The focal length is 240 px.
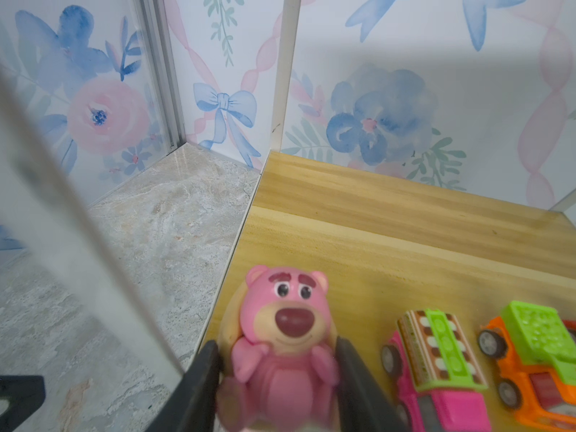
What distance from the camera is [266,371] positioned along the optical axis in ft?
0.265

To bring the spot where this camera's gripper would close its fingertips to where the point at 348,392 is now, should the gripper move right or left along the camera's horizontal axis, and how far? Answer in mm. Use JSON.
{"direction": "right", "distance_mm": 25}

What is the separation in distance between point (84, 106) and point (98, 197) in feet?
0.506

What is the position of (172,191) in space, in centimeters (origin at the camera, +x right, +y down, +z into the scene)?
(-20.3, -4.0, 41.6)

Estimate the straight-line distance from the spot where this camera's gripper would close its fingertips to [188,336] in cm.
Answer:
22.3

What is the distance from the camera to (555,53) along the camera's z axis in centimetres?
27.0

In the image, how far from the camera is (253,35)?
0.370 metres

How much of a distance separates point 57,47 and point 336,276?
450 mm

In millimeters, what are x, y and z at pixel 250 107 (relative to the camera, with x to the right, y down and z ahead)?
(-71, -188, 443)

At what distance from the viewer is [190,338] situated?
0.889 feet

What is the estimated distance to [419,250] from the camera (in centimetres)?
18.9

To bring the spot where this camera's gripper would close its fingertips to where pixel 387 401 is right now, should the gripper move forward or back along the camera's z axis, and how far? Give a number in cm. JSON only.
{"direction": "back", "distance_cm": 3.0}

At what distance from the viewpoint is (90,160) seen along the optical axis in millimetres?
404

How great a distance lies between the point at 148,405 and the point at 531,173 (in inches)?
20.47

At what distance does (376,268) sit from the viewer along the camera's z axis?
0.172 metres

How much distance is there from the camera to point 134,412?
0.729ft

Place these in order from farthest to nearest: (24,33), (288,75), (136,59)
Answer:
(136,59) > (24,33) > (288,75)

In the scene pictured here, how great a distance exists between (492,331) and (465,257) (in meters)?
0.062

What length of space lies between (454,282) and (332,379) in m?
0.135

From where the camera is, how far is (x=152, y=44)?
41.5 cm

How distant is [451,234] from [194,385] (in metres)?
0.214

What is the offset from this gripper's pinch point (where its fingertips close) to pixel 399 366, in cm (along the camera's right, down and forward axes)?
(6.0, 1.8, 2.6)

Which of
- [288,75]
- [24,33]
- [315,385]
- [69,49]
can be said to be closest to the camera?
[315,385]

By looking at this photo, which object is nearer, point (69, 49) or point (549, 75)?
point (549, 75)

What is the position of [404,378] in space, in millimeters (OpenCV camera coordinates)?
(54, 71, 116)

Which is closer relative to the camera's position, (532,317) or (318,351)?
(318,351)
